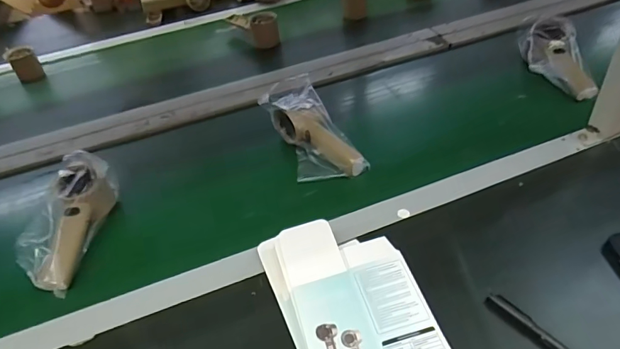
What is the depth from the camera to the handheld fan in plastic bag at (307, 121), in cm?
64.0
